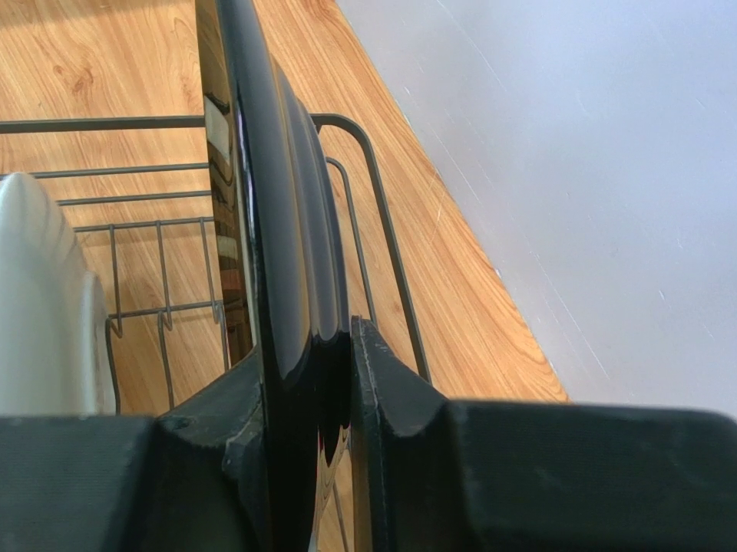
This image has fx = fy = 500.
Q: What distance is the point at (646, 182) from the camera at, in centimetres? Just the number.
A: 29.2
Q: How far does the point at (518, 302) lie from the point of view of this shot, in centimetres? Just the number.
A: 42.5
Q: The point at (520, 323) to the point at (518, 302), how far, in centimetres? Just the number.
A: 1.8
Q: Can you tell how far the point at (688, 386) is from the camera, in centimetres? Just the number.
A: 32.4
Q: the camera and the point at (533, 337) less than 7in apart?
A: no
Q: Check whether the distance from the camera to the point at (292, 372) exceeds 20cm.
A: no
